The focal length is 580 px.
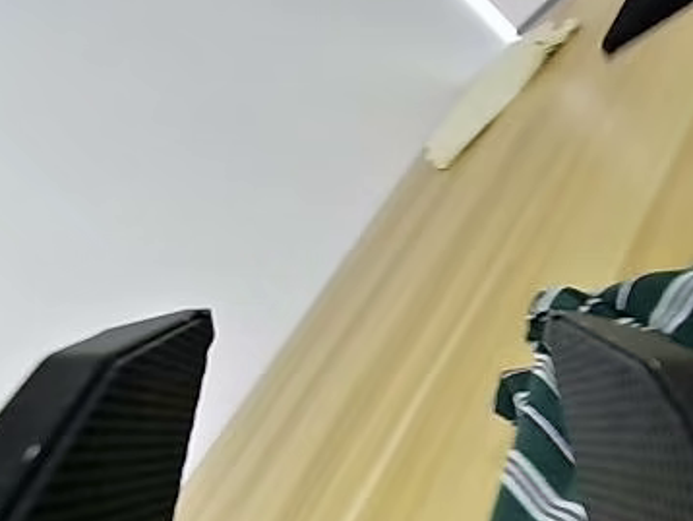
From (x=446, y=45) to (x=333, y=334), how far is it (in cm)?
47.5

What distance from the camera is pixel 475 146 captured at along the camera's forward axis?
26.45 inches

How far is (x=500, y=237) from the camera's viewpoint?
44.4cm

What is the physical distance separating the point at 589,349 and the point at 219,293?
24.26 inches

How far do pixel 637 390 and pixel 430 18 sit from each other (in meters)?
0.855

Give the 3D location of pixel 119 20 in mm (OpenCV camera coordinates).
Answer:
(-257, -272, 675)

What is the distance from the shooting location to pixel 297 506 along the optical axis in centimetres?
41.8

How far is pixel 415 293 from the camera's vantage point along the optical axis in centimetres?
51.2

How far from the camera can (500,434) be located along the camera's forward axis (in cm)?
29.9

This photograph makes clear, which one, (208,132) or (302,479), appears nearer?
(302,479)

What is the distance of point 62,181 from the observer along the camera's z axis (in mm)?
622

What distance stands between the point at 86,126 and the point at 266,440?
382 millimetres

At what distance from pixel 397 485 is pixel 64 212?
46.1cm

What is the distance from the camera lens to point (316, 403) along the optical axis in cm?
52.2

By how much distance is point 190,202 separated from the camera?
0.672 meters

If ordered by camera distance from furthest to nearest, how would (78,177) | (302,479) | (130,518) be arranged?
(78,177)
(302,479)
(130,518)

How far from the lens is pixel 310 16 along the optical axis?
2.525 ft

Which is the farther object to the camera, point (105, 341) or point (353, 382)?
point (353, 382)

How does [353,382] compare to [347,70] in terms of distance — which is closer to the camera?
[353,382]

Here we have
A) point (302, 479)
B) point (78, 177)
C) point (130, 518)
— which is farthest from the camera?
point (78, 177)

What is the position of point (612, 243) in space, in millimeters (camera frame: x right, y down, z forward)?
(148, -10, 320)

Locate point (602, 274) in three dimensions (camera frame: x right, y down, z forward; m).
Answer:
(0.138, 0.007, 0.309)

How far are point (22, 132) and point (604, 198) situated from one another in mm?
562
